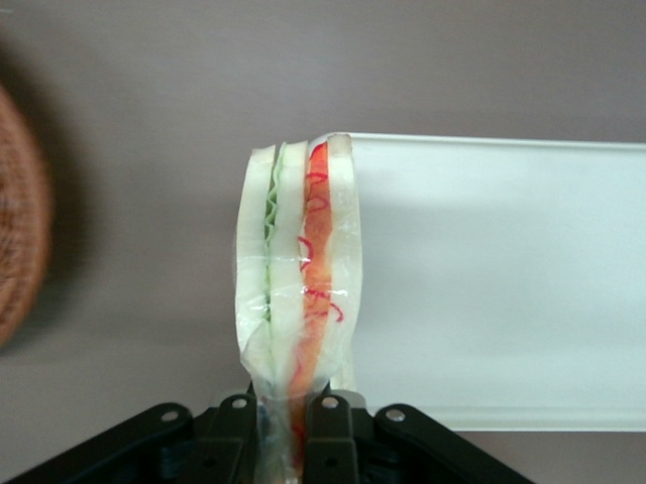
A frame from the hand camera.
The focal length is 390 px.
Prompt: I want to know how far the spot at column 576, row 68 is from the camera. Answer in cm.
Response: ~29.2 cm

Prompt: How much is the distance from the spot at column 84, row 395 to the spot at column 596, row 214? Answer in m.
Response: ~0.475 m

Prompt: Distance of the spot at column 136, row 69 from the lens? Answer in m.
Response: ~0.283 m

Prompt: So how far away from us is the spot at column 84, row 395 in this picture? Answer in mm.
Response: ~356 mm

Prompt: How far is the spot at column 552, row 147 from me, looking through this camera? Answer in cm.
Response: ~30.5 cm

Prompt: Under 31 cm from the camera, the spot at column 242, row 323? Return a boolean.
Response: True

